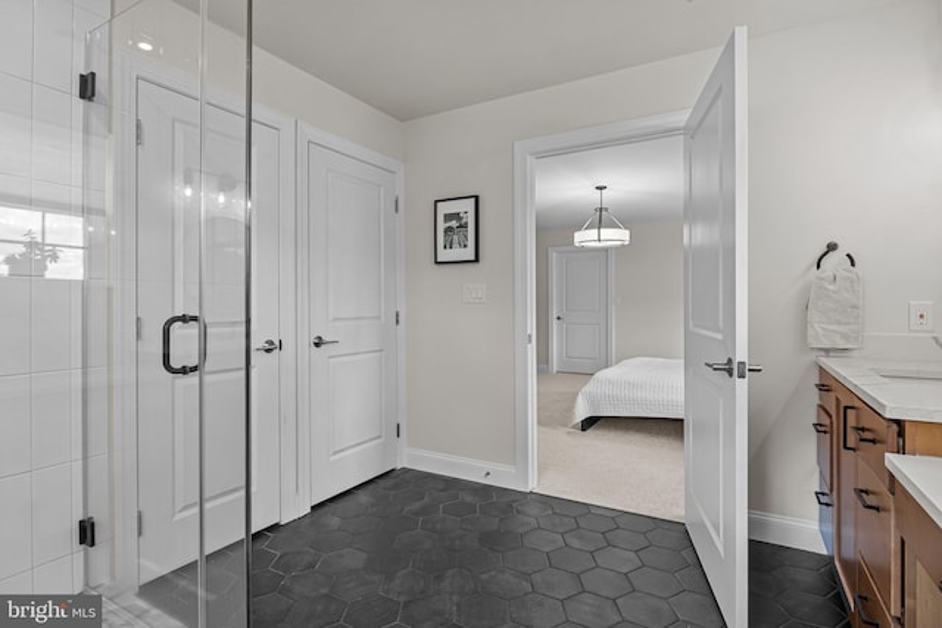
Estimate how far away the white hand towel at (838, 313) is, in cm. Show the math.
Opposite edges: (836, 267), (835, 350)
Physical span ≈ 36.7 cm
Apparent span = sqrt((836 - 835)^2 + (350 - 267)^2) = 83 px
Focal length ≈ 480 px
Distance = focal length * physical span / apparent span = 480 * 36.7 / 83 = 212.2 cm
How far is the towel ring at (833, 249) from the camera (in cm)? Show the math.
Opposite edges: (815, 263), (856, 263)
Physical span ≈ 18.6 cm
Apparent span = 856 - 815 = 41 px
Distance = focal length * physical span / apparent span = 480 * 18.6 / 41 = 217.8 cm
